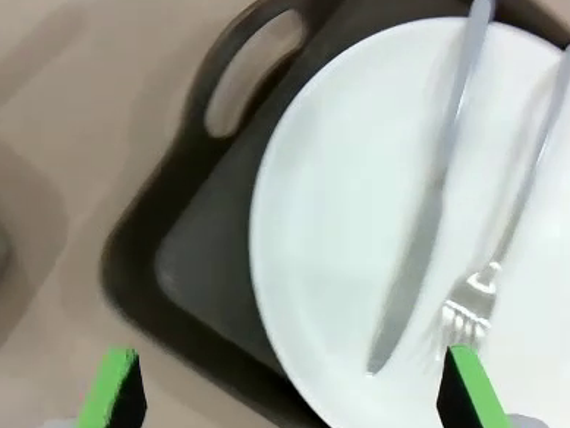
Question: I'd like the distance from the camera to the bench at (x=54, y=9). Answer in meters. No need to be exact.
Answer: It's roughly 0.28 m from the lens.

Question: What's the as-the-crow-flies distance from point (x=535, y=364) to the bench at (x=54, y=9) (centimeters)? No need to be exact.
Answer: approx 35 cm

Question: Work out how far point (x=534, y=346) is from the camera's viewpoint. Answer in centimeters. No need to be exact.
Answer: Around 27 cm.

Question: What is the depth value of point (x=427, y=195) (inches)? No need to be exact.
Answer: It's 11 in away.

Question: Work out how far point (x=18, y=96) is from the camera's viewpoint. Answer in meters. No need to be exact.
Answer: I'd estimate 0.28 m.

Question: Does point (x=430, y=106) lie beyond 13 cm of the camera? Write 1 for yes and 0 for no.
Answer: 1

